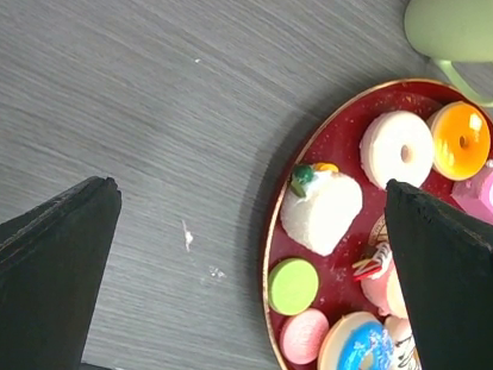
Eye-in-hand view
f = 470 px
Is the orange donut at <457, 124> closest to the left or right edge of the photo? Answer: right
Which vertical edge of the picture, left or right, is nearest to the white donut at <397, 142>? Answer: right
Would pulling the orange donut at <457, 124> to the right bring it closer to the centre of the photo? Answer: no
Scanning the camera image from right to left, does the white donut at <397, 142> show up earlier than the gripper? Answer: yes
